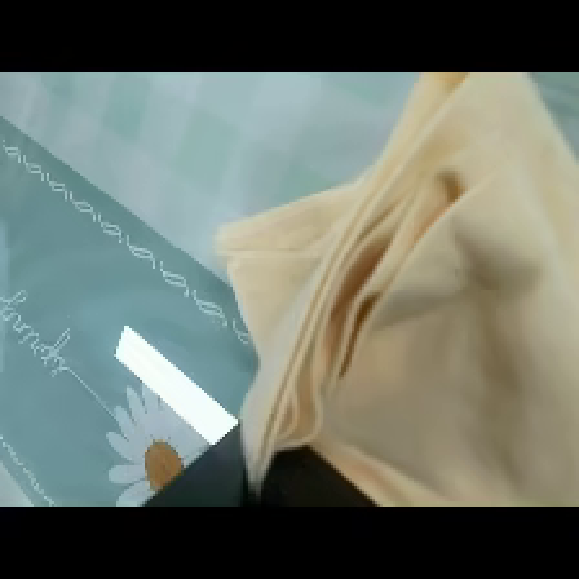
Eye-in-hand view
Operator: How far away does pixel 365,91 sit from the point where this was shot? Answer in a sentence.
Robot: Along the camera's viewing axis, pixel 365,91 is 11.1 inches out.
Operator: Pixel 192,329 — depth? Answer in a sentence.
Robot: The depth at pixel 192,329 is 14.8 inches.
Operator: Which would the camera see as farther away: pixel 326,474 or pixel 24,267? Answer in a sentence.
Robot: Ranking pixel 326,474 and pixel 24,267 by depth, the farther comes out as pixel 24,267.
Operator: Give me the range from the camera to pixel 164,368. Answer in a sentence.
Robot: Relative to the camera, pixel 164,368 sits at a depth of 15.6 inches.
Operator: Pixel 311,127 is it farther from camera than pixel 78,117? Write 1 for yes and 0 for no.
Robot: 0
